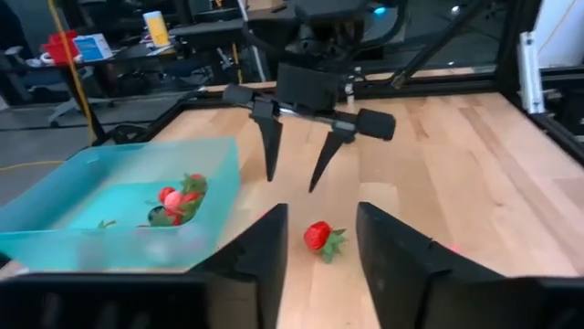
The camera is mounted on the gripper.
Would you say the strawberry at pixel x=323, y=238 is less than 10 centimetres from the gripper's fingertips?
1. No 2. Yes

1

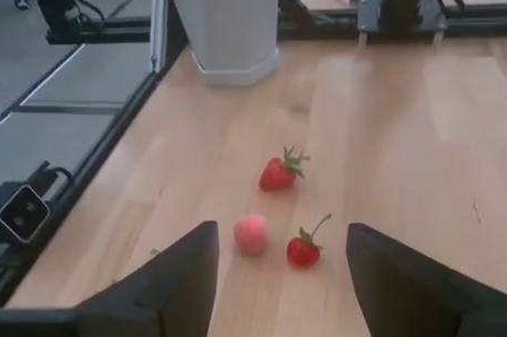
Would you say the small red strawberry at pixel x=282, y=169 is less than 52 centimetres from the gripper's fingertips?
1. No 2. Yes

2

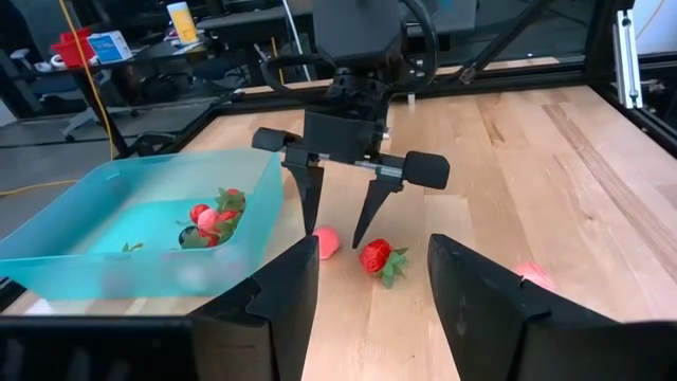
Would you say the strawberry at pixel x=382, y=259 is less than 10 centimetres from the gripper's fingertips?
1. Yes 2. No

2

